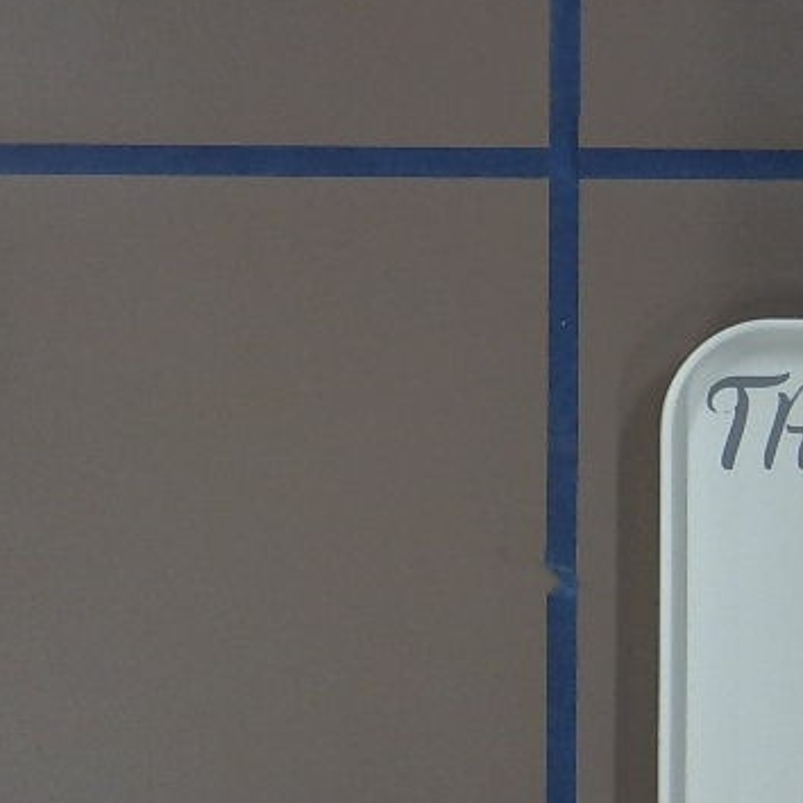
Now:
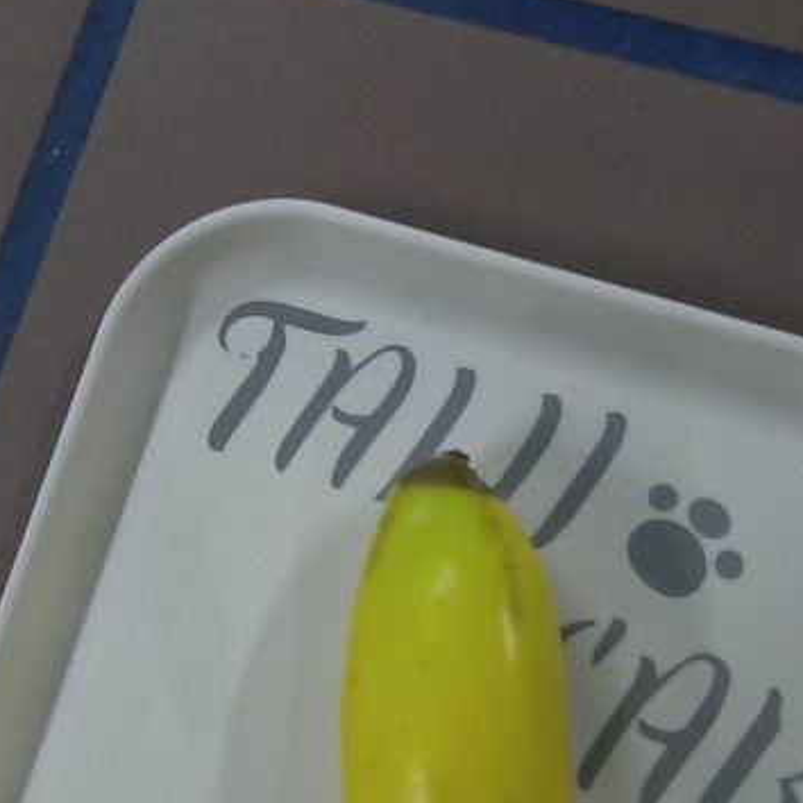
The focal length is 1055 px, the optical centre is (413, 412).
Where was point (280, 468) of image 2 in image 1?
[768, 468]
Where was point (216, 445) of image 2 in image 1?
[728, 466]
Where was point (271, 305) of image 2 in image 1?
[732, 379]
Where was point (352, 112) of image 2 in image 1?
[737, 251]
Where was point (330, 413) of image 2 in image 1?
[785, 430]
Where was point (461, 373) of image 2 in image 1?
out of view
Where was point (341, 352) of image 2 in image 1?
[781, 394]
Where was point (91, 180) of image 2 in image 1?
[592, 334]
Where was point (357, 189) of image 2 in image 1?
[755, 296]
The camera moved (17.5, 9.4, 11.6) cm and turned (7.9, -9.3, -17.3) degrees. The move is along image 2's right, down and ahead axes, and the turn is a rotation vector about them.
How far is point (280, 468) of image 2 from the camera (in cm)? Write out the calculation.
In image 1: (768, 468)
Lens distortion: small
With the camera's turn undone = (768, 468) rotated by (-7.9, 9.3, 17.3) degrees = (921, 765)
Disparity in x = 921 - 280 = 641 px
Pixels from centre = 921 - 413 = 508 px
Depth = (focal length * move right - pixels from centre * move ahead) / disparity = (1055 * 17.5 - 508 * 11.6) / 641 = (18462.5 - 5892.8) / 641 = 12569.7 / 641 = 19.6 cm
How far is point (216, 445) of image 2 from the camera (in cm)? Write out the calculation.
In image 1: (728, 466)
Lens distortion: small
With the camera's turn undone = (728, 466) rotated by (-7.9, 9.3, 17.3) degrees = (877, 748)
Disparity in x = 877 - 216 = 661 px
Pixels from centre = 877 - 413 = 464 px
Depth = (focal length * move right - pixels from centre * move ahead) / disparity = (1055 * 17.5 - 464 * 11.6) / 661 = (18462.5 - 5382.4) / 661 = 13080.1 / 661 = 19.8 cm
